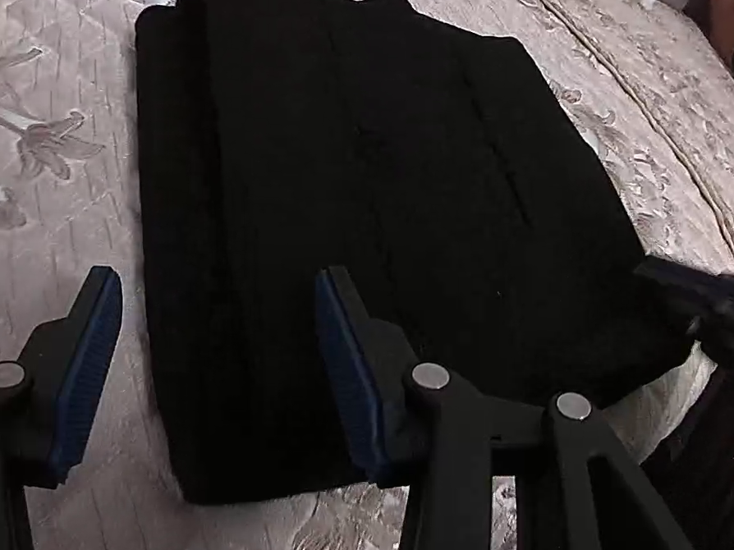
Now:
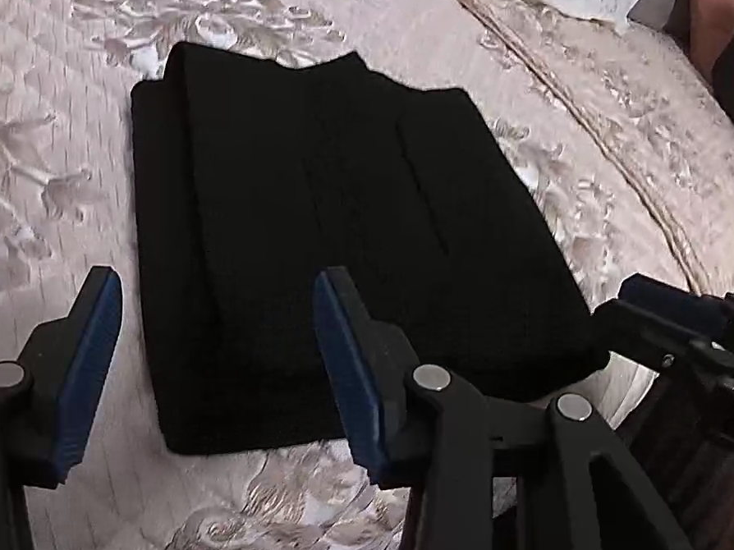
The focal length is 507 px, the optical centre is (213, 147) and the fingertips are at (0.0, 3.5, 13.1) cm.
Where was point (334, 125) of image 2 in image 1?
[382, 68]
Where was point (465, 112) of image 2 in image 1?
[524, 64]
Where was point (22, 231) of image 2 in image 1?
out of view
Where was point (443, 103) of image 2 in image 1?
[500, 51]
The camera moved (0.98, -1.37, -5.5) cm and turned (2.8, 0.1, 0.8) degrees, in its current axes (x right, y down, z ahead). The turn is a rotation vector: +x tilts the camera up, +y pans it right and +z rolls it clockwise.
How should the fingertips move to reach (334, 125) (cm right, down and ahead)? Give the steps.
Match in image 1: (382, 68)
Lens distortion: too large to triangulate
Estimated depth ≈ 27.7 cm
Right of the camera ≈ 6.8 cm
Down from the camera ≈ -1.2 cm
Offset = (right, down, depth) − fingertips = (6.8, -1.2, 27.7) − (0.0, 3.5, 13.1) = (6.8, -4.7, 14.6) cm
If I closed now, would that point be between the fingertips? no
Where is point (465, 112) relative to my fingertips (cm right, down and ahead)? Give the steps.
Match in image 1: (524, 64)
Lens distortion: too large to triangulate
Estimated depth ≈ 30.9 cm
Right of the camera ≈ 16.9 cm
Down from the camera ≈ -2.4 cm
Offset = (right, down, depth) − fingertips = (16.9, -2.4, 30.9) − (0.0, 3.5, 13.1) = (16.9, -5.9, 17.8) cm
If I closed now, would that point be between the fingertips? no
